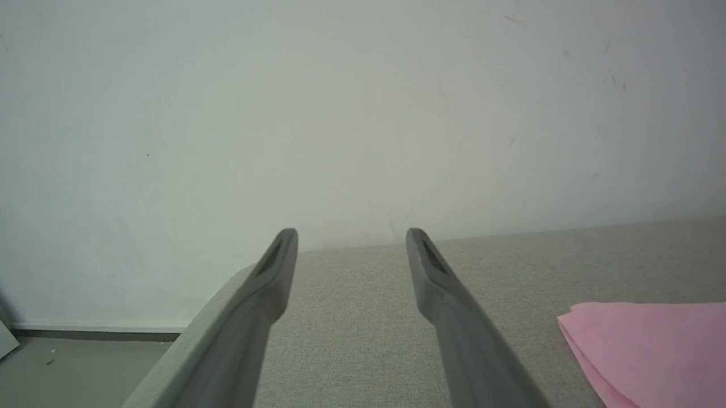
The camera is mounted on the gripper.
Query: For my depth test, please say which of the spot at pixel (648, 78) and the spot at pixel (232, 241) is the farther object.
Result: spot at pixel (232, 241)
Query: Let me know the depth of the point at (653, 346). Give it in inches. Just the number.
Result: 7.8
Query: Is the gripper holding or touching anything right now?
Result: No, its fingers are open with nothing between them.
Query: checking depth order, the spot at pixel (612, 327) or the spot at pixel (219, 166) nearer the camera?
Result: spot at pixel (612, 327)
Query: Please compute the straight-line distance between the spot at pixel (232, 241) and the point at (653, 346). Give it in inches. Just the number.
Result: 28.4
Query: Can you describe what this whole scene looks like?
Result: Two grey gripper fingers reach over a greyish, fabric-like surface set against a plain, lightly scuffed pale wall. A piece of pink cloth lies at the right edge, and a bit of grey floor shows at the lower left.
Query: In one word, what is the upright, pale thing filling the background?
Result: Wall
